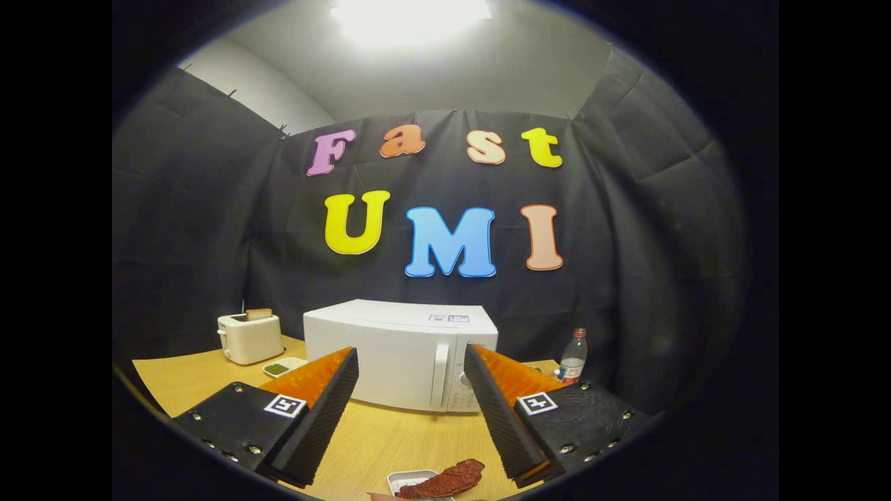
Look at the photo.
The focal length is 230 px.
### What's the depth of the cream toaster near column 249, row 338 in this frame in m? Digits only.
0.423

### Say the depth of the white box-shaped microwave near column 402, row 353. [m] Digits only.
0.368

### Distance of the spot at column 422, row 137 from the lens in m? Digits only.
0.984

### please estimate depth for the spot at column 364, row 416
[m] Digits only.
0.327

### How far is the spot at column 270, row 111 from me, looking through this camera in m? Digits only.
1.151

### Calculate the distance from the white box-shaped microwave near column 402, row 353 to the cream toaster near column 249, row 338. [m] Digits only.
0.490

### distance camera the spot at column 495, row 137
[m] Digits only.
0.972

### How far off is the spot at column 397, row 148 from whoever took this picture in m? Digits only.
0.977

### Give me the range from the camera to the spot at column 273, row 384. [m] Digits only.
0.067

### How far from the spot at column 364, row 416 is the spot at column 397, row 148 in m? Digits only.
1.165

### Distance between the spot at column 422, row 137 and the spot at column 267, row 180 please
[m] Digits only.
0.908

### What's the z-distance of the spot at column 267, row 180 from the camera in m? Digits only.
0.940

